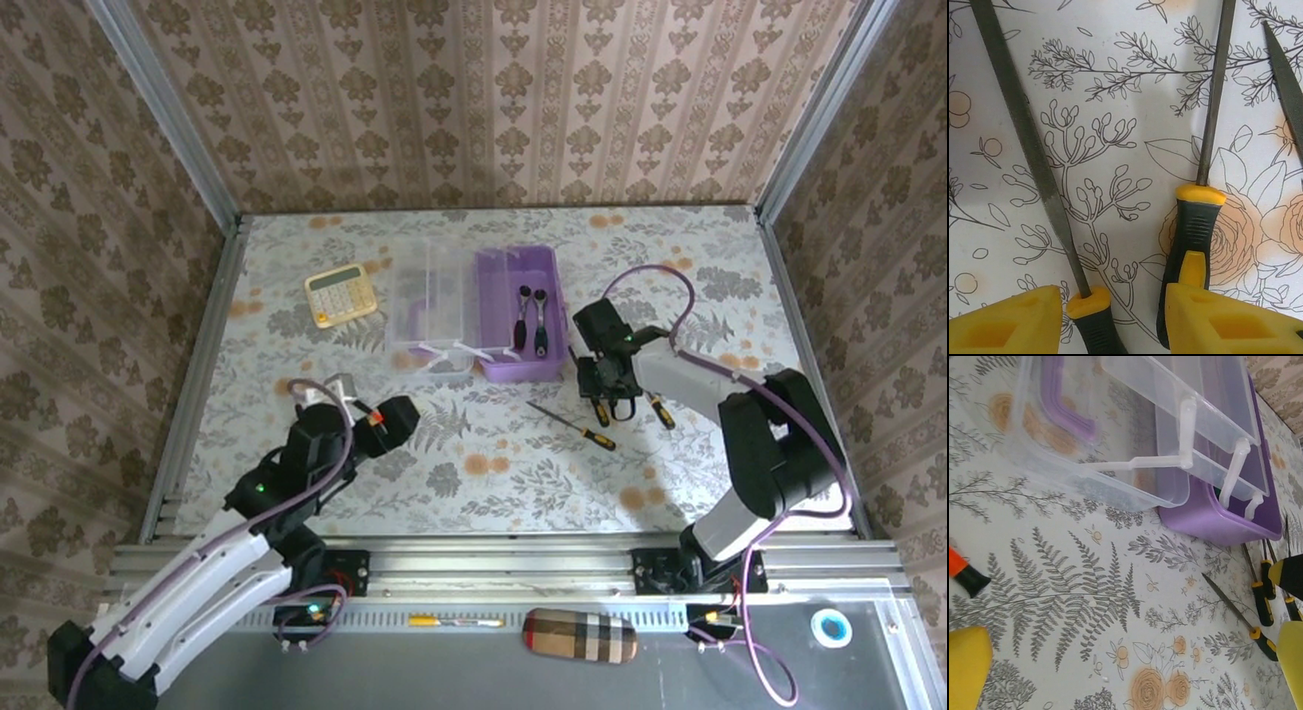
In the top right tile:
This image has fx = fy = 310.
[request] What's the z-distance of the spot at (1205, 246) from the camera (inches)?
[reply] Around 4.3 in
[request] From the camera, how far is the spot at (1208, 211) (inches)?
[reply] Around 4.2 in
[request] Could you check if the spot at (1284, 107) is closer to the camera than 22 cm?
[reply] Yes
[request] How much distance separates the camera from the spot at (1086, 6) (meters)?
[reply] Around 0.110 m
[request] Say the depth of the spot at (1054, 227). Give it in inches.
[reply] Around 4.6 in
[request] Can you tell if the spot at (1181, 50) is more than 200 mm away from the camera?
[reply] No
